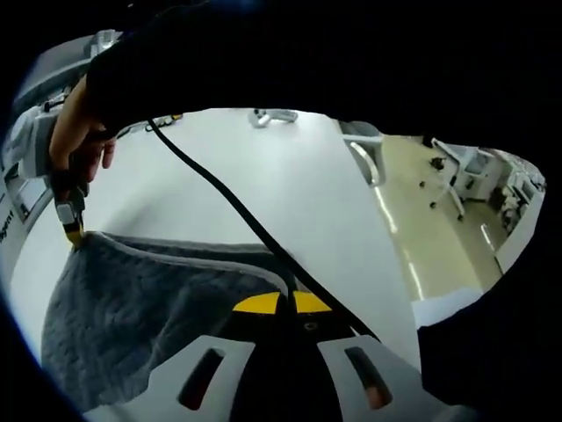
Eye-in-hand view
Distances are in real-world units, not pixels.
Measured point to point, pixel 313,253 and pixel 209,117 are 0.68 m apart.
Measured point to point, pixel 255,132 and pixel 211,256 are 0.35 m apart.
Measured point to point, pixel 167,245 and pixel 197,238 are 0.03 m apart.
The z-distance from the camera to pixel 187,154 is 0.35 m.
